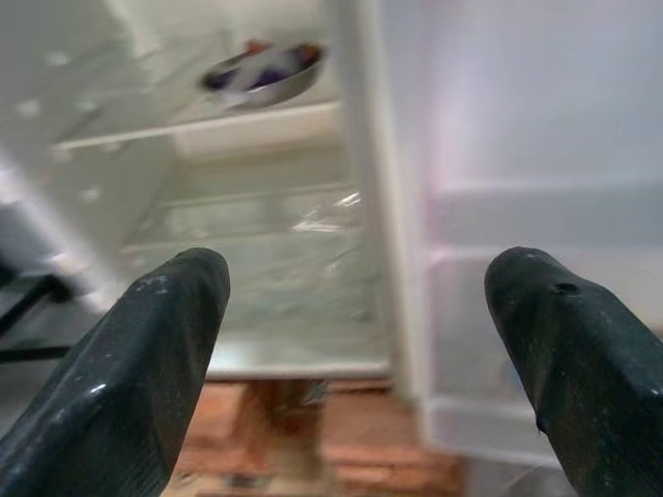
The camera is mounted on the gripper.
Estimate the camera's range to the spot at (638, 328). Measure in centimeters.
It's about 6.4cm away.
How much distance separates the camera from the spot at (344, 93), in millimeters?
About 317mm.
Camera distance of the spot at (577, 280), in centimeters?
Roughly 7.6cm from the viewpoint.
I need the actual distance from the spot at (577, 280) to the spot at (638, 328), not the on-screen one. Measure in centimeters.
The distance is about 1.4cm.
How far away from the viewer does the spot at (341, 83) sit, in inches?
12.2in.
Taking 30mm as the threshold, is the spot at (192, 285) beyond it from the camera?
yes
